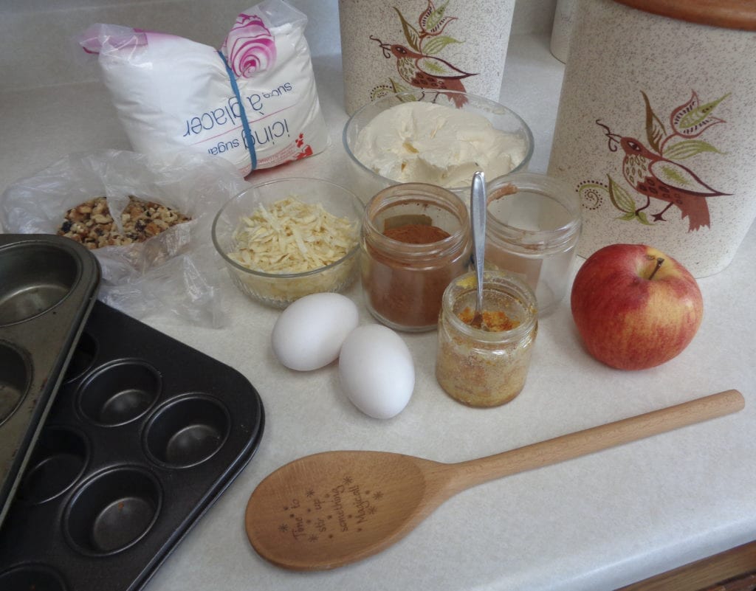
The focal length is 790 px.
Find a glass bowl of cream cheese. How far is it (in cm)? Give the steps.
Position in the image: (433, 141)
Endpoints: (344, 147), (531, 136)
Size in the image = sqrt((531 - 344)**2 + (147 - 136)**2) = 187 px
True size ~ 14.0 cm
Distance = focal length * true size / size in the image = 790 * 14.0 / 187 = 59.1 cm
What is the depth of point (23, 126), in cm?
70.7
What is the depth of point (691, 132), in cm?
46.8
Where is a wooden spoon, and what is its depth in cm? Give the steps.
Position in the image: (411, 488)
Endpoints: (249, 533), (744, 401)
Size in the image = sqrt((744 - 249)**2 + (533 - 401)**2) = 512 px
True size ~ 28.5 cm
Distance = focal length * true size / size in the image = 790 * 28.5 / 512 = 44.0 cm
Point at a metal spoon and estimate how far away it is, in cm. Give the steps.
Position in the image: (478, 240)
Endpoints: (478, 171), (479, 327)
Size in the image = sqrt((479 - 478)**2 + (327 - 171)**2) = 156 px
True size ~ 9.2 cm
Distance = focal length * true size / size in the image = 790 * 9.2 / 156 = 46.6 cm
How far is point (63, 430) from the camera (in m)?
0.465
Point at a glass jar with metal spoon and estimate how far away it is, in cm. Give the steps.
Position in the image: (485, 327)
Endpoints: (480, 173), (485, 404)
Size in the image = sqrt((485 - 480)**2 + (404 - 173)**2) = 231 px
True size ~ 13.8 cm
Distance = focal length * true size / size in the image = 790 * 13.8 / 231 = 47.2 cm
